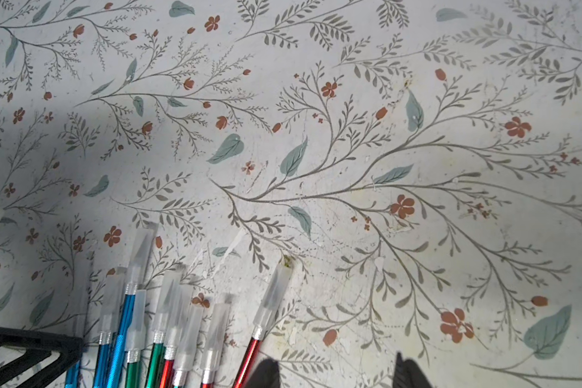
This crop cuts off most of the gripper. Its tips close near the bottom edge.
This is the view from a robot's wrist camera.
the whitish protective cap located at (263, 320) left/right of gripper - left
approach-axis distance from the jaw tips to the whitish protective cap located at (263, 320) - 0.101 m
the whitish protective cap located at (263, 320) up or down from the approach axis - down
